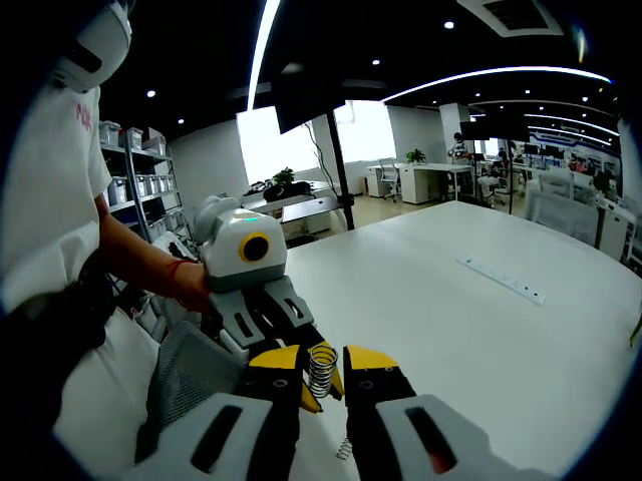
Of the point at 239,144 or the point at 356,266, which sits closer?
the point at 356,266

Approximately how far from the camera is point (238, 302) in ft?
0.56

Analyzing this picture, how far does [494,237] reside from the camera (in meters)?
0.58

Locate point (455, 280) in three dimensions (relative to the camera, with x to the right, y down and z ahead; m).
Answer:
(0.323, 0.076, 0.446)

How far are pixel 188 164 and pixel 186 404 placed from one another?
16.132ft

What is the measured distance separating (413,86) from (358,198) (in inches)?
123.53

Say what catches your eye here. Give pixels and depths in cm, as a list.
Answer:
- spring (321, 370): 12.4 cm

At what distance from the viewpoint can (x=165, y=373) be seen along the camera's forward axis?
0.603 ft

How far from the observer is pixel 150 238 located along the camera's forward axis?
5.367 ft

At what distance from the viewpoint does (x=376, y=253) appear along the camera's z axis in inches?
26.06

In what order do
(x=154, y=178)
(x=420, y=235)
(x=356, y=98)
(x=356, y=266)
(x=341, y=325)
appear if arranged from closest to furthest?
(x=341, y=325), (x=356, y=266), (x=420, y=235), (x=154, y=178), (x=356, y=98)

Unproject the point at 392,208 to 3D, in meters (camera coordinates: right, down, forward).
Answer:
(1.272, -0.750, 3.761)

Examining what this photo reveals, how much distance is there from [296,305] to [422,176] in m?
4.12

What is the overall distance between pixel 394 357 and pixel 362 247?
0.46 meters

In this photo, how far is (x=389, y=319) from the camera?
392mm

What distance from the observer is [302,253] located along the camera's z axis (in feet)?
2.52

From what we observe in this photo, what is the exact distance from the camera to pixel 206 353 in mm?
269

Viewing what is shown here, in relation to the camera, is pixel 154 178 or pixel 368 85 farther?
pixel 368 85
